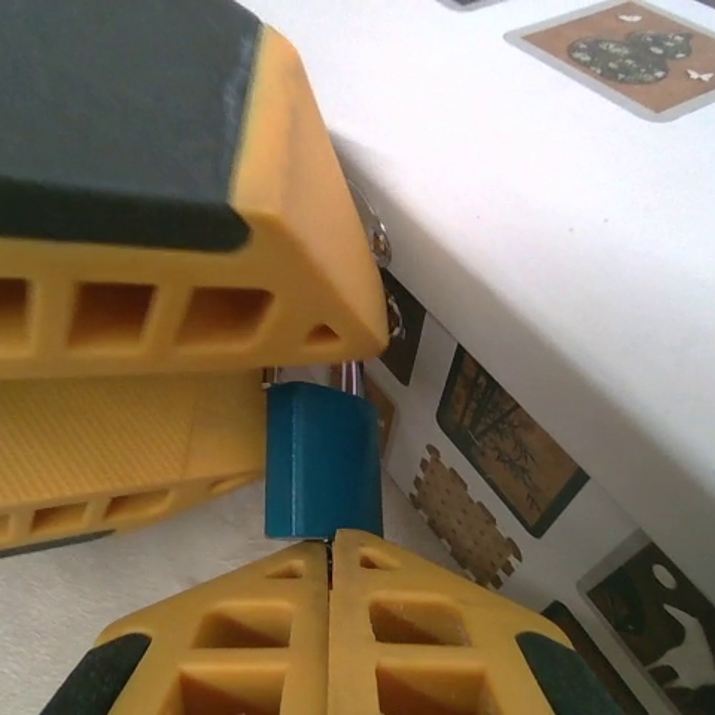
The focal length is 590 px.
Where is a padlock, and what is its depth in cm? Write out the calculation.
Pixel: (322, 462)
Opposite edges: (323, 538), (326, 386)
Span in pixels = √((326 − 323)² + (538 − 386)²) = 152 px
Real span ≈ 2.4 cm
Distance from the camera = focal length × real span / span in pixels = 590 × 2.4 / 152 = 9.3 cm
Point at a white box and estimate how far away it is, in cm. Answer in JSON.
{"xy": [571, 224], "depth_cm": 8.4}
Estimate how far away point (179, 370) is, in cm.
6.4
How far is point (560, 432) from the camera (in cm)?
8.0
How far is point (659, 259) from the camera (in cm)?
8.0
